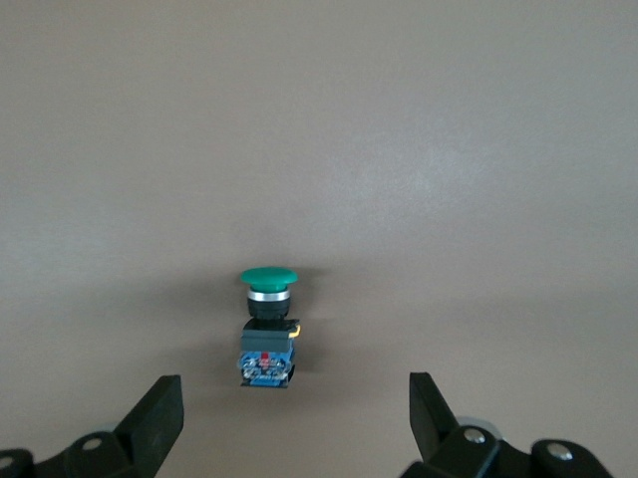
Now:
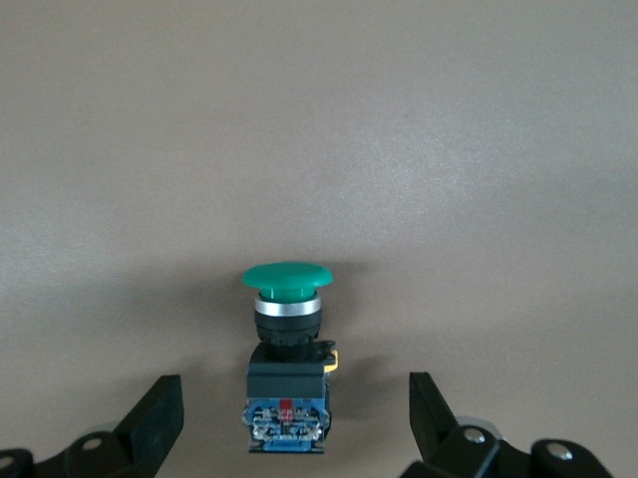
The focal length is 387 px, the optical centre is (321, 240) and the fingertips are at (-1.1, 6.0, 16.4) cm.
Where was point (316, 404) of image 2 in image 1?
[283, 356]
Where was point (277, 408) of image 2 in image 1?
[259, 358]
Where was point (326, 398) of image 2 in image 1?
[292, 354]
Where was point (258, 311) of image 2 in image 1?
[249, 297]
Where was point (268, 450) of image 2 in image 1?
[252, 384]
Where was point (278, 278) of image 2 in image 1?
[262, 277]
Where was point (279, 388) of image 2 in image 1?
[261, 346]
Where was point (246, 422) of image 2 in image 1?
[239, 367]
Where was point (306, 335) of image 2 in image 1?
[278, 313]
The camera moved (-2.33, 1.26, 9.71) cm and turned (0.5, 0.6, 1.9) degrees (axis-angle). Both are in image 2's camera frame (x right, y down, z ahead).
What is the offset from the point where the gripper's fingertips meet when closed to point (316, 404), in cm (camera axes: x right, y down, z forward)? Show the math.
Match in image 1: (283, 356)
Lens distortion: small
With the camera's turn undone = (283, 356) rotated by (-0.5, -0.6, -1.9) degrees = (283, 361)
Shift in y = 361 − 404 = -43 px
Pixels from centre = 361 − 240 = 121 px
Depth = (focal length × move down − pixels from centre × move ahead) ÷ shift = (387 × 1.26 − 121 × 9.71) ÷ (-43) = (487.62 − 1174.91) ÷ (-43) = -687.29 ÷ (-43) = 16.0 cm
Right of the camera = (x − centre x) × depth ÷ focal length = (316 − 321) × 16.0 ÷ 387 = -0.2 cm
Down from the camera = (y − centre y) × depth ÷ focal length = (404 − 240) × 16.0 ÷ 387 = 6.8 cm
Offset = (right, down, depth) − fingertips = (-0.2, 6.8, 16.0) − (-1.1, 6.0, 16.4) = (0.9, 0.8, -0.4) cm
Would closing now pinch that exact spot? yes
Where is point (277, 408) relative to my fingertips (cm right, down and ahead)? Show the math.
Match in image 1: (259, 358)
Lens distortion: small
With the camera's turn undone = (259, 358) rotated by (-0.5, -0.6, -1.9) degrees = (259, 364)
Shift in y = 364 − 408 = -44 px
Pixels from centre = 364 − 240 = 124 px
Depth = (focal length × move down − pixels from centre × move ahead) ÷ shift = (387 × 1.26 − 124 × 9.71) ÷ (-44) = (487.62 − 1204.04) ÷ (-44) = -716.42 ÷ (-44) = 16.3 cm
Right of the camera = (x − centre x) × depth ÷ focal length = (277 − 321) × 16.3 ÷ 387 = -1.9 cm
Down from the camera = (y − centre y) × depth ÷ focal length = (408 − 240) × 16.3 ÷ 387 = 7.1 cm
Offset = (right, down, depth) − fingertips = (-1.9, 7.1, 16.3) − (-1.1, 6.0, 16.4) = (-0.8, 1.1, -0.1) cm
Would closing now pinch that exact spot? maybe
